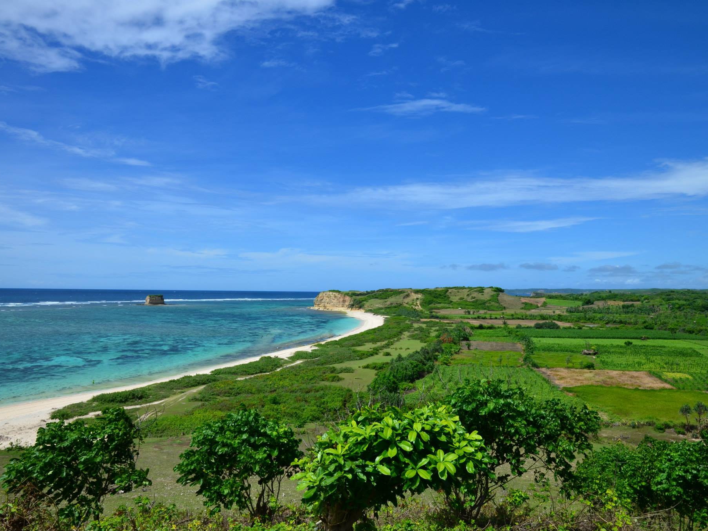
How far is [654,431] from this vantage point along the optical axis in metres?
22.9

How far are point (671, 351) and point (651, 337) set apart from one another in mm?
16512

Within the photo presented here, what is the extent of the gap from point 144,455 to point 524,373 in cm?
3406

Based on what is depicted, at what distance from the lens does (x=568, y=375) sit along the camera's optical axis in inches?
1558

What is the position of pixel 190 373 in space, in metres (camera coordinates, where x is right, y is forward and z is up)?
(-14.80, 36.14, -9.84)

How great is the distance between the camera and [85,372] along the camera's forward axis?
35.1 metres

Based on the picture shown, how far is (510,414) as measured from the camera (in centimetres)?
883

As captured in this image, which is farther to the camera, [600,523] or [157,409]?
[157,409]

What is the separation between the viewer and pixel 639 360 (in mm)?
46197

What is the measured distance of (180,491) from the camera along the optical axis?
13367 mm

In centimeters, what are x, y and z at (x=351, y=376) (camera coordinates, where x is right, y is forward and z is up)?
(-21, 3496, -993)

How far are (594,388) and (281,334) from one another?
46922 millimetres

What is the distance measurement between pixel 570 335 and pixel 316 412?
60.1m

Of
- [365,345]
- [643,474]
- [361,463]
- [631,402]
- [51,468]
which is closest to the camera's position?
[361,463]

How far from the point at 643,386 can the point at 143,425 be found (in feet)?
130

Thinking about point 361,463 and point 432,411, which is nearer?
point 361,463

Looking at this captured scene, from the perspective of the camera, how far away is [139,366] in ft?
126

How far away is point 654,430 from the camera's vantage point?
2296cm

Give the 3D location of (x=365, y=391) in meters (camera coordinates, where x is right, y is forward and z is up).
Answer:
(0.85, 28.73, -9.28)

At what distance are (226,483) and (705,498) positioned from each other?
409 inches

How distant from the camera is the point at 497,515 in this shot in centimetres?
910

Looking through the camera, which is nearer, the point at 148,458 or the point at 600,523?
the point at 600,523

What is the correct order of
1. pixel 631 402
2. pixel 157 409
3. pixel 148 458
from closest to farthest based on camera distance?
pixel 148 458, pixel 157 409, pixel 631 402
